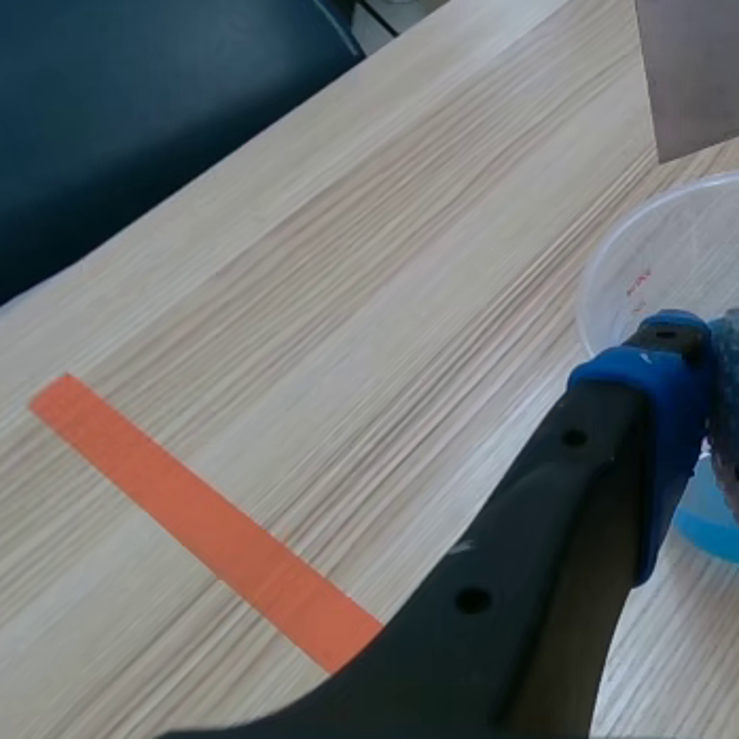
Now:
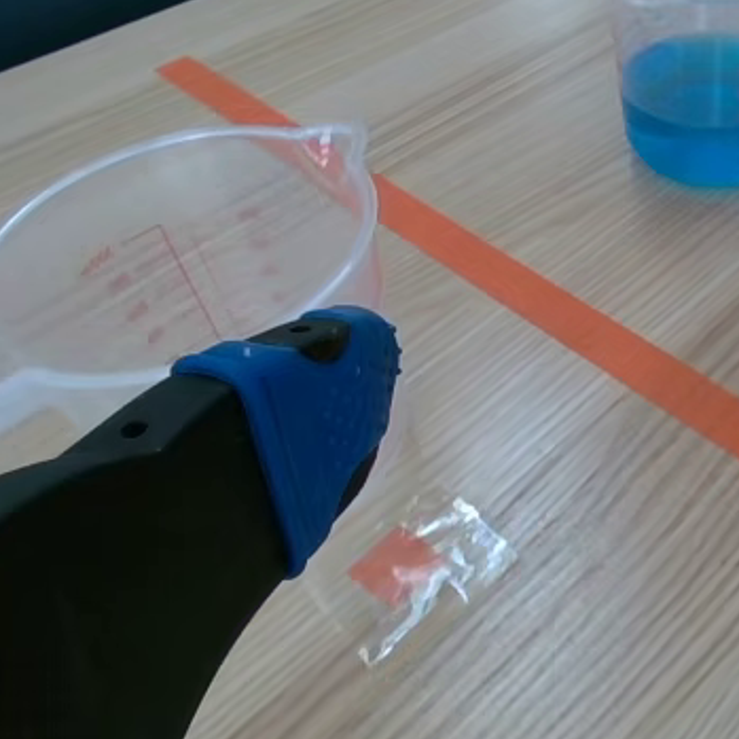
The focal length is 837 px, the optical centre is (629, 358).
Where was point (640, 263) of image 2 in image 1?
[704, 727]
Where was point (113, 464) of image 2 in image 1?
on the gripper
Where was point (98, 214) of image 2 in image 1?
out of view
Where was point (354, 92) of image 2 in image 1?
[281, 415]
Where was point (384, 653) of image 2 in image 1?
out of view
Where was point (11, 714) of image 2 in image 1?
on the gripper
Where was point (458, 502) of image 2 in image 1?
out of view
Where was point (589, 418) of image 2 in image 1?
out of view
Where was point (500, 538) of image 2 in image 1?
out of view
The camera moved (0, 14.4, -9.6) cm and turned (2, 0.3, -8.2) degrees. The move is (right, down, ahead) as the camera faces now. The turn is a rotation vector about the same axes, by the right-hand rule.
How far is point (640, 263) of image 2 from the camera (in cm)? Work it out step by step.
In image 1: (704, 727)
Lens distortion: small
Without the rotation = (704, 727) rotated by (-2, -0.3, 8.2) degrees = (644, 769)
Disparity in y = 769 - 263 = 506 px
Pixels from centre = 769 - 358 = 411 px
Depth = (focal length × move down - pixels from centre × move ahead) / disparity = (837 × 14.4 - 411 × (-9.6)) / 506 = (12052.8 - (-3945.6)) / 506 = 15998.4 / 506 = 31.6 cm
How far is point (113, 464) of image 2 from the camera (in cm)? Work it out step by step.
In image 1: it moves with the camera, so can't triangulate
Estimated depth ≈ 6.9 cm
